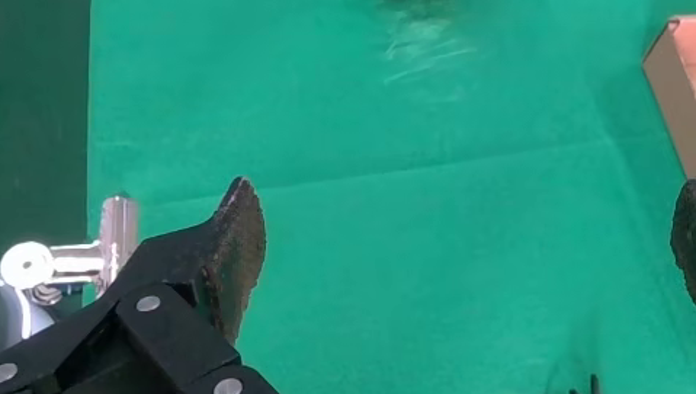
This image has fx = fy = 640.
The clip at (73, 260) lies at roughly 33.6 centimeters from the camera.
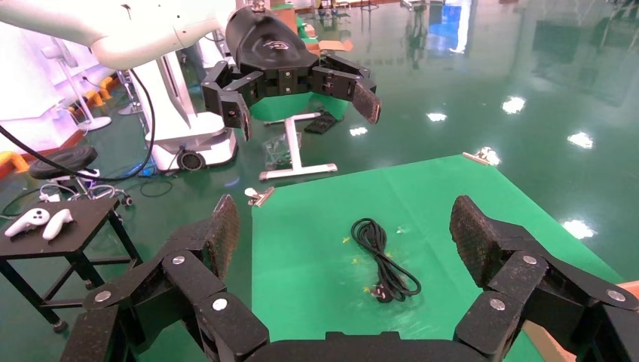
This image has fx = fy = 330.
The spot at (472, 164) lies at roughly 84.4 centimeters from the camera.
